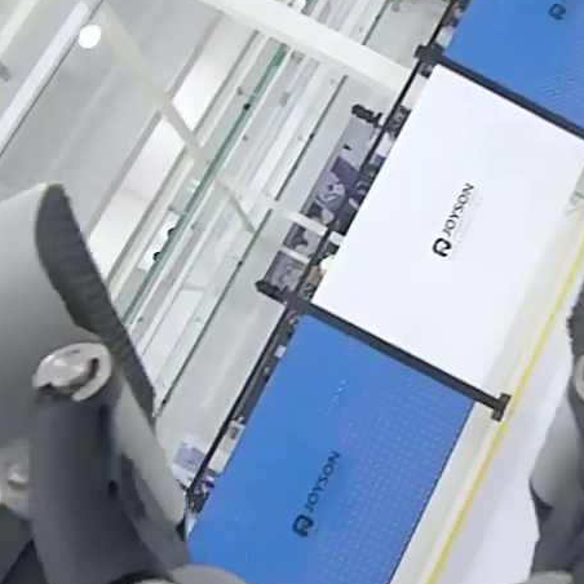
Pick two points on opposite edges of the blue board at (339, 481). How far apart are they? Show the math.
True size ≈ 86.0 cm
Opposite edges: (244, 433), (417, 520)
Apparent size = √((417 - 244)² + (520 - 433)²) = 194 px
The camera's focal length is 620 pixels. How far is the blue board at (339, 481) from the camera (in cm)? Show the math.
Distance from the camera = focal length × true size / apparent size = 620 × 86.0 / 194 = 274.8 cm
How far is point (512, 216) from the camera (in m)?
3.009
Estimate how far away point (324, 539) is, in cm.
268.0
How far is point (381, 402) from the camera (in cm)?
280.4
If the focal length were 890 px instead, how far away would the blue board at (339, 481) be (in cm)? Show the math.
Distance from the camera = focal length × true size / apparent size = 890 × 86.0 / 194 = 394.5 cm
